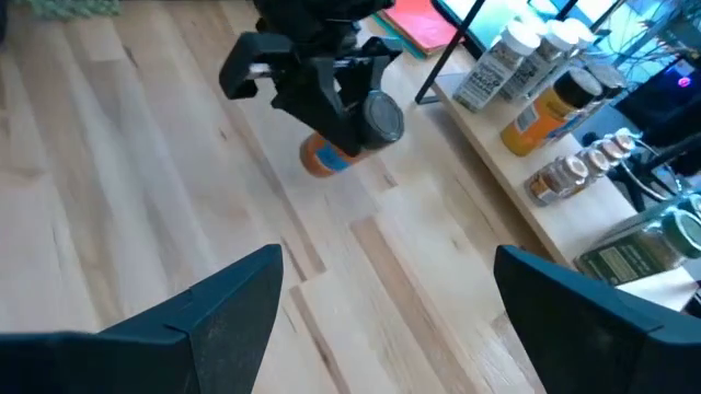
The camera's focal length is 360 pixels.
Input: Quick one: in the hand's frame, is the spice jar at 497,65 up or down from the tool line, and how far?
Output: Up by 0.057 metres.
Input: For alignment with the black cap at 577,87, is a rightward move of the end effector required? Return a boolean.
Output: True
Input: Tell me the distance from the camera to the black cap at 577,87.
Output: 0.381 metres.
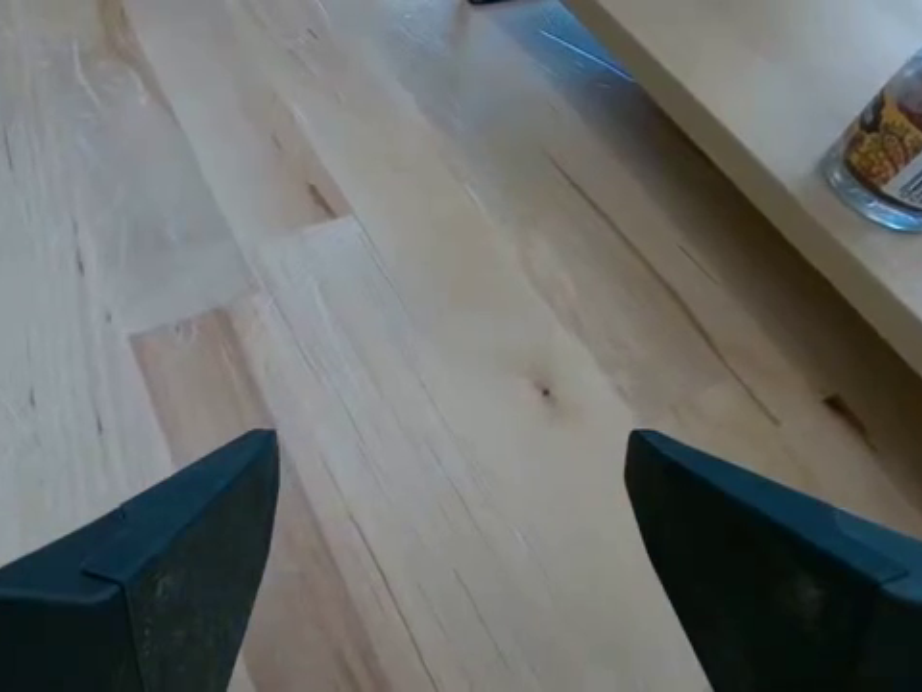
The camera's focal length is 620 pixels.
Input: Quick one: in the hand's frame, is the jar up or down from the tool line, and how far?
Output: Up by 0.044 metres.
Input: For alignment with the jar, is a rightward move of the end effector required? Return a boolean.
Output: True
Input: Tell me the distance from the camera to the jar.
Output: 0.174 metres.
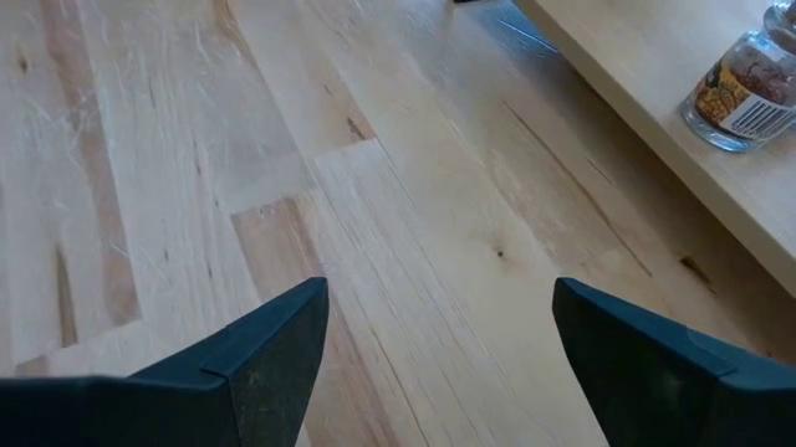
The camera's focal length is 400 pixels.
Input: Quick one: in the hand's frame, is the jar up or down from the tool line, and how far?
Output: Up by 0.042 metres.
Input: For alignment with the jar, is a rightward move of the end effector required? Return a boolean.
Output: True
Input: Tell me the distance from the camera to the jar.
Output: 0.175 metres.
